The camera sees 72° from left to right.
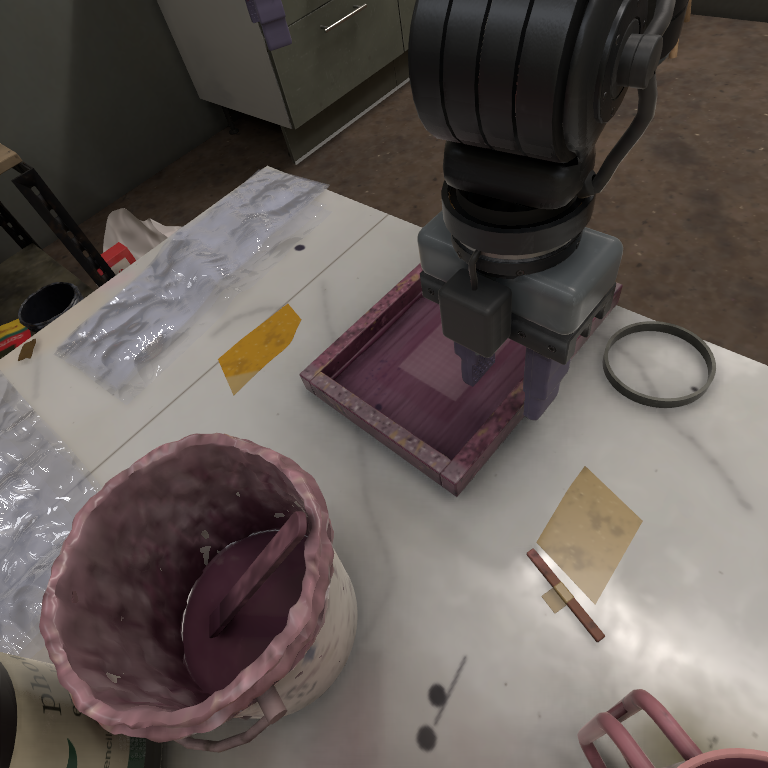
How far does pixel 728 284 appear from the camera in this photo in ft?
4.309

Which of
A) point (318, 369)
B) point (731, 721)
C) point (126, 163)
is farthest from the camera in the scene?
point (126, 163)

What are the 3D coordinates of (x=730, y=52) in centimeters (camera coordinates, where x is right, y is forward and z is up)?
(127.4, 193.3, 121.9)

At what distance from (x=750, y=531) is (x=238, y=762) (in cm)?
33.1

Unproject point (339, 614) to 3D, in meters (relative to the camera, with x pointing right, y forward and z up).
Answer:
(-0.024, 0.280, -0.123)

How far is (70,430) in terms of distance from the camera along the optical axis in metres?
0.462

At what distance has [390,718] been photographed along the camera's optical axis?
0.973 feet

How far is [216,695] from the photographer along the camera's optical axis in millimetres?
199

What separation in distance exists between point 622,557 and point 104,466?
39.5 centimetres

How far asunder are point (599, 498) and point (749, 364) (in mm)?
161

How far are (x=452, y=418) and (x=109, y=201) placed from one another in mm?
2108

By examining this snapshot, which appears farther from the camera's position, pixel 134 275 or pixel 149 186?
pixel 149 186

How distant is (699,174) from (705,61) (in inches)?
27.56

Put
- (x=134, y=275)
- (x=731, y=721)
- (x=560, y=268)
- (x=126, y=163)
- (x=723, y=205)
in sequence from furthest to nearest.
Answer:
(x=126, y=163), (x=723, y=205), (x=134, y=275), (x=731, y=721), (x=560, y=268)

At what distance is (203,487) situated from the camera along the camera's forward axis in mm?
296

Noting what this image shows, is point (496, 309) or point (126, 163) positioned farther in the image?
point (126, 163)

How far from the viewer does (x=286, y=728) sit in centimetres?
30.2

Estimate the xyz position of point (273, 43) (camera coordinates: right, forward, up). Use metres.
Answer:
(-0.128, 0.609, 0.395)

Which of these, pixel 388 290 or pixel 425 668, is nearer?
pixel 425 668

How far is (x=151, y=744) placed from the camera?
0.293m

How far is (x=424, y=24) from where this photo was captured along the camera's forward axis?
0.180m

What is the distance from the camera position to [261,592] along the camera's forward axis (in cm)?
32.7

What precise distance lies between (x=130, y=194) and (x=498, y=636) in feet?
7.317
